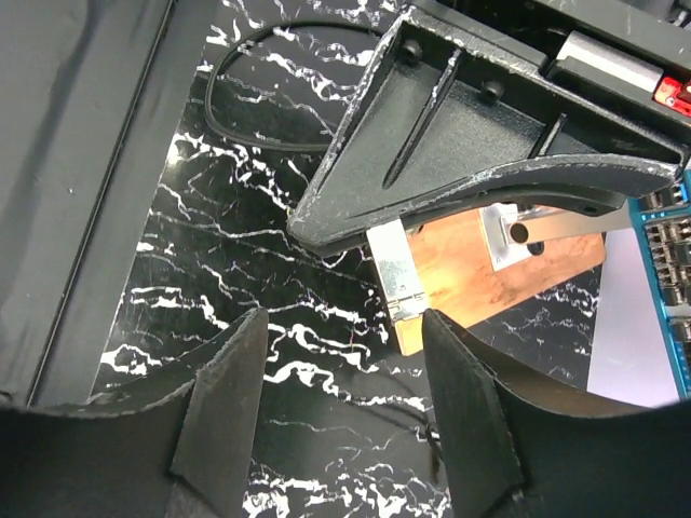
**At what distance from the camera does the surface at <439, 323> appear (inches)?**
The camera sees the surface at <439, 323> at a depth of 5.0 in.

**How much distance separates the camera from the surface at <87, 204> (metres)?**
Along the camera's viewing axis, the surface at <87, 204> is 0.376 m out.

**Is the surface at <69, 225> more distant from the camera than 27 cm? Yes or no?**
Yes

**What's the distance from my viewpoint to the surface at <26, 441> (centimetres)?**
The camera sees the surface at <26, 441> at a depth of 4.2 cm.

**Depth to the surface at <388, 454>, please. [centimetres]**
From the viewpoint of this photo, the surface at <388, 454> is 51.0 cm away.

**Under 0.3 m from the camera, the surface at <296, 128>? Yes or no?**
No

